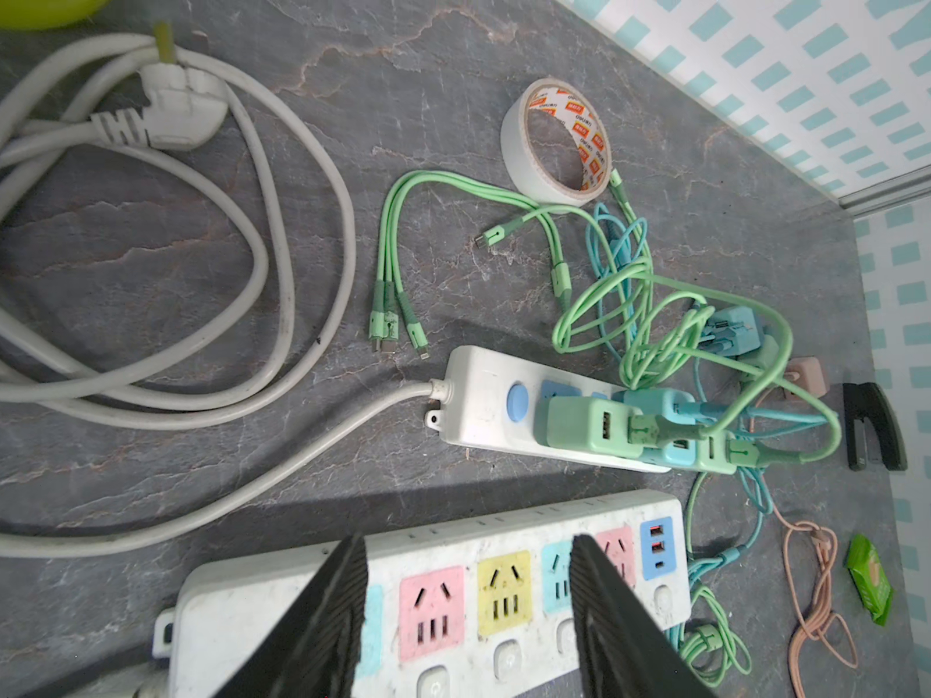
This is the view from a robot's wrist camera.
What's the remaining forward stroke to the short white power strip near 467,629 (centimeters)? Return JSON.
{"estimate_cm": 4.8}
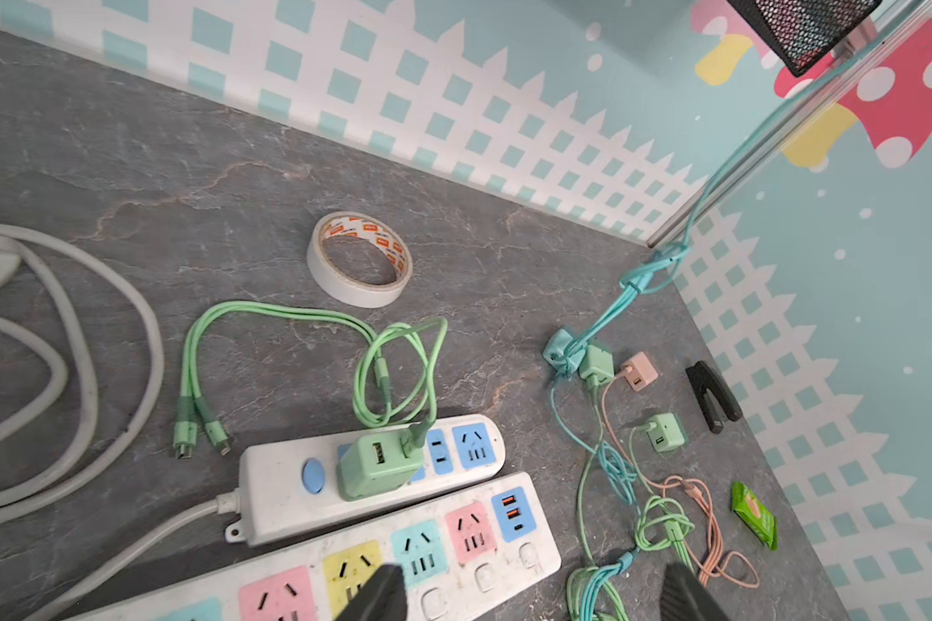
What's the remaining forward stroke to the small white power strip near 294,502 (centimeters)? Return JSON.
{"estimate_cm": 12.9}
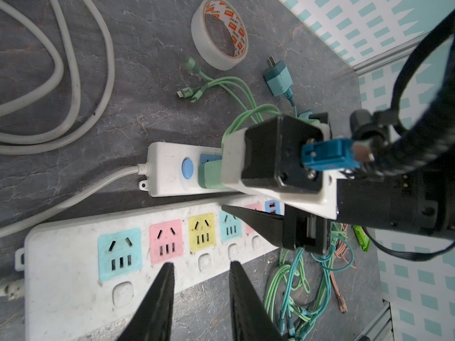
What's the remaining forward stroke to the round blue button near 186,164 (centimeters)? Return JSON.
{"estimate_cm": 11.9}
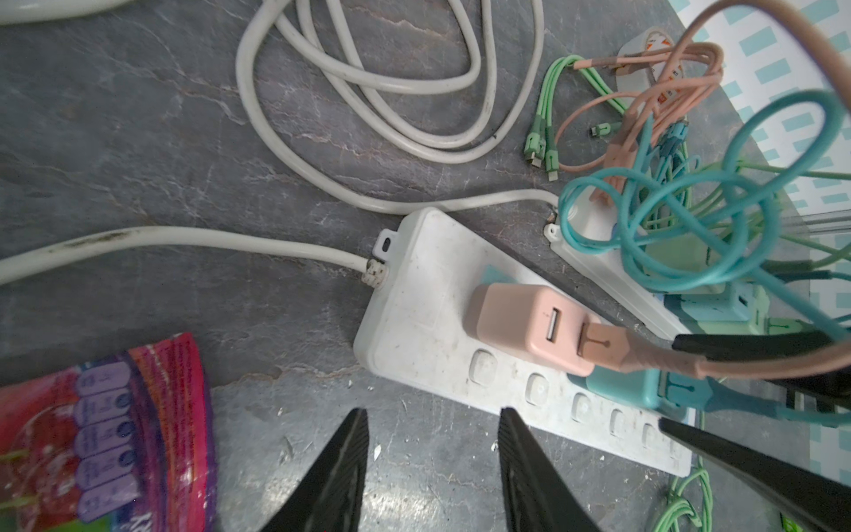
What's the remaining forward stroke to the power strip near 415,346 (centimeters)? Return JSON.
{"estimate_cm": 4.1}
